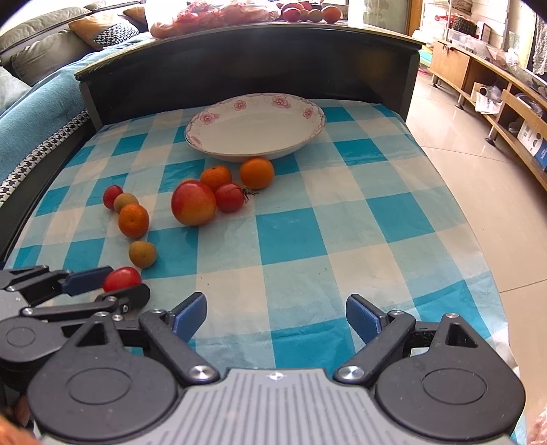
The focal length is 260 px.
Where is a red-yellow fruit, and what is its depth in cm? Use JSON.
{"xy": [192, 200], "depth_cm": 20.9}
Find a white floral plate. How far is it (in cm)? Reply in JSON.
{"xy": [268, 125], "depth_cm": 33.1}
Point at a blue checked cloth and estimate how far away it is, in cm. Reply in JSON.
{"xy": [356, 212], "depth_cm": 23.5}
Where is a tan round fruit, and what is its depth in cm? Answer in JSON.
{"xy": [122, 200], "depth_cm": 23.3}
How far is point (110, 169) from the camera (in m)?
0.304
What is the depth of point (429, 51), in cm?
129.3
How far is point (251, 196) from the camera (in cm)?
25.7
